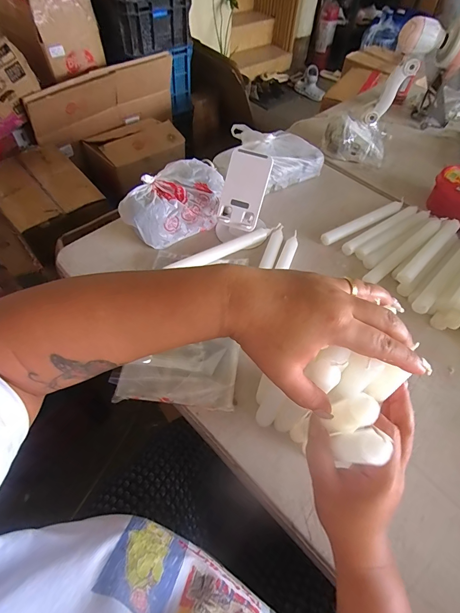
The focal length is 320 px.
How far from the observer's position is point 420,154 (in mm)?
796

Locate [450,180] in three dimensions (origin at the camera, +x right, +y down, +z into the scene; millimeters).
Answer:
(436, -248, 628)

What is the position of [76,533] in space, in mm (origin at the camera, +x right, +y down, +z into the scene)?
(-116, 172, 240)

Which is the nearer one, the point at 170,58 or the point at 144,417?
the point at 144,417

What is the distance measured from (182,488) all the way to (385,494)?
14.34 inches

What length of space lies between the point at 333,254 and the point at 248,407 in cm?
32.4

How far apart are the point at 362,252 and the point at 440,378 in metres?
0.236

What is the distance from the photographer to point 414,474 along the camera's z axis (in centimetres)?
38.3

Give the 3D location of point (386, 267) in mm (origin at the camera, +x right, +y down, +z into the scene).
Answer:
(268, -67, 542)

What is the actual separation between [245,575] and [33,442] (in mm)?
650

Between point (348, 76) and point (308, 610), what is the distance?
183.2cm

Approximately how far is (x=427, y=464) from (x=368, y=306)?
295mm

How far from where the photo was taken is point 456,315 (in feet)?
1.488

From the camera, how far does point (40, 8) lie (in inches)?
55.17

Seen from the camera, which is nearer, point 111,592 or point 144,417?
point 111,592

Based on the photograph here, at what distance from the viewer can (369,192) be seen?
0.694 metres

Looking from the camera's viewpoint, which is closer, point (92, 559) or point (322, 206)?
point (92, 559)

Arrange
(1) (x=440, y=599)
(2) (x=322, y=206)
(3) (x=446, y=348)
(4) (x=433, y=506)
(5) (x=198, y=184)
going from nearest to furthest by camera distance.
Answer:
(1) (x=440, y=599), (4) (x=433, y=506), (3) (x=446, y=348), (5) (x=198, y=184), (2) (x=322, y=206)

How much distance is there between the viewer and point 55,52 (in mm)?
1457

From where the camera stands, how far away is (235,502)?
529 millimetres

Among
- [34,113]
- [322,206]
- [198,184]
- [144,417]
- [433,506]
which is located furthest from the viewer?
[34,113]

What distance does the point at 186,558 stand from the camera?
255mm

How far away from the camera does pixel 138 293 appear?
0.227 m
